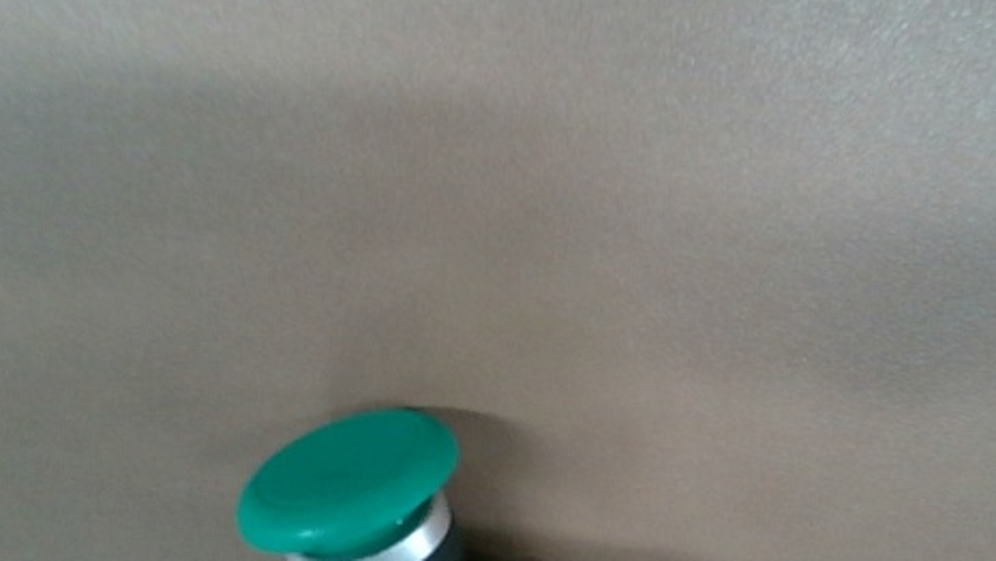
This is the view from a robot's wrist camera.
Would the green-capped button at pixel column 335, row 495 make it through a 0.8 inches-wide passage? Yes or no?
no

